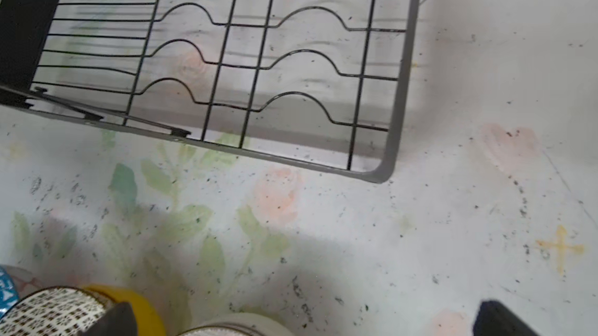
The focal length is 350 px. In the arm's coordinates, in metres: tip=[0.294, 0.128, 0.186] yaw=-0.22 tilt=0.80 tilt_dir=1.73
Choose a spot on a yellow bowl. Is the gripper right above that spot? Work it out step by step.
Yellow bowl: pixel (144, 312)
Where the gripper would land: (387, 258)
Gap right in the picture ≈ -0.172 m
Gap up in the picture ≈ -0.035 m
Picture right, in the arm's axes = (cos(yaw), sin(yaw)) = (cos(-0.22), sin(-0.22)) = (0.976, -0.218)
Picture up, in the arm's axes = (-sin(yaw), cos(yaw)) = (0.218, 0.976)
Move = gap right * picture right + gap up * picture up = -0.172 * (0.976, -0.218) + (-0.035) * (0.218, 0.976) = (-0.176, 0.003) m
Target = tip + move = (0.294, 0.128) + (-0.176, 0.003) = (0.118, 0.131) m
Distance to move = sqrt((-0.176)^2 + 0.003^2) = 0.176 m
Lined up (within 0.02 m)? 0.176 >= 0.02, so no
